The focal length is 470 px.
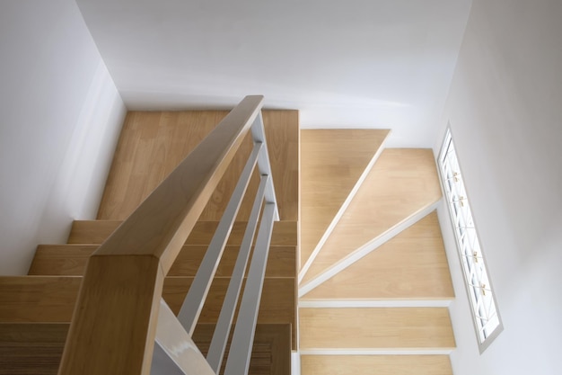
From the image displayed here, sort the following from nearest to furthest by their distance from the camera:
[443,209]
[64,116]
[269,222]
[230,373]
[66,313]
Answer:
[230,373] < [66,313] < [269,222] < [64,116] < [443,209]

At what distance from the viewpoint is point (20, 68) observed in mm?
2475

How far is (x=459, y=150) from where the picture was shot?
3.19m

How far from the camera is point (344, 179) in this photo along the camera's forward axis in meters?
3.69

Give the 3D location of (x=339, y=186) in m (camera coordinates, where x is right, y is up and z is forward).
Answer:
(0.45, 0.01, 3.65)

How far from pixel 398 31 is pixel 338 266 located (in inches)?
63.8

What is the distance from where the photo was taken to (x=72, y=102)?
2967 millimetres

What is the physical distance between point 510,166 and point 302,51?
61.8 inches

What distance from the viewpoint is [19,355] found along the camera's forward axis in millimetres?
1181

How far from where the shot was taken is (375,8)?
2941 mm

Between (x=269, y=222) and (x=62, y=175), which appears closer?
(x=269, y=222)

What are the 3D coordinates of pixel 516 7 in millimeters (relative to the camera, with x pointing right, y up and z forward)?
(1085, 826, 2184)

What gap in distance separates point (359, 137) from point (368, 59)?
80 centimetres

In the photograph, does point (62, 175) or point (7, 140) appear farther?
point (62, 175)

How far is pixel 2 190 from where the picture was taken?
7.75ft

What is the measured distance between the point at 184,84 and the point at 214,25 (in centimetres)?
61

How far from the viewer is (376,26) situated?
3037mm

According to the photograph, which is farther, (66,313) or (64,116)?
(64,116)

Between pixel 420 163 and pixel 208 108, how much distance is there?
1.81 metres

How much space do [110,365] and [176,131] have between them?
11.2ft

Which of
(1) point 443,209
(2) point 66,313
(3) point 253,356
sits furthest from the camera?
(1) point 443,209

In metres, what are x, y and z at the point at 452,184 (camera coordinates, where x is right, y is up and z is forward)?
(1.28, 0.02, 3.55)

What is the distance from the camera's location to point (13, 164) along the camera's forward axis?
244 centimetres
